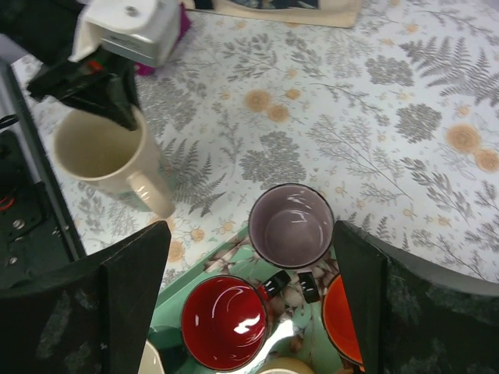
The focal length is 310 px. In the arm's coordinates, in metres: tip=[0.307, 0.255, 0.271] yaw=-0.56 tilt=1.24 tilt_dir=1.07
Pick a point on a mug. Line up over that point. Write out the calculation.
Mug: pixel (122, 171)
Where the gripper would land: (277, 268)
Offset right in the image: about -0.141 m
Offset up in the image: about 0.086 m
Image right, in the arm's axes = (cos(yaw), sin(yaw)) = (cos(-0.56), sin(-0.56)) = (0.847, -0.531)
Image up, in the arm's axes = (-sin(yaw), cos(yaw)) = (0.531, 0.847)
Move = offset right * image right + offset up * image up = -0.141 * (0.847, -0.531) + 0.086 * (0.531, 0.847) = (-0.074, 0.148) m
New position = tip + move = (0.307, 0.255) + (-0.074, 0.148) = (0.233, 0.403) m
Length of the move = sqrt((-0.074)^2 + 0.148^2) = 0.165 m
Lined up to begin with (within 0.02 m)? 0.165 >= 0.02, so no
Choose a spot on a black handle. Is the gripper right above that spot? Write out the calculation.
Black handle: pixel (307, 280)
Where the gripper would land: (277, 268)
Offset right in the image: about 0.028 m
Offset up in the image: about -0.011 m
Image right, in the arm's axes = (cos(yaw), sin(yaw)) = (cos(-0.56), sin(-0.56)) = (0.847, -0.531)
Image up, in the arm's axes = (-sin(yaw), cos(yaw)) = (0.531, 0.847)
Move = offset right * image right + offset up * image up = 0.028 * (0.847, -0.531) + (-0.011) * (0.531, 0.847) = (0.018, -0.024) m
New position = tip + move = (0.307, 0.255) + (0.018, -0.024) = (0.325, 0.231) m
Length of the move = sqrt(0.018^2 + (-0.024)^2) = 0.030 m
Lined up (within 0.02 m)? 0.030 >= 0.02, so no
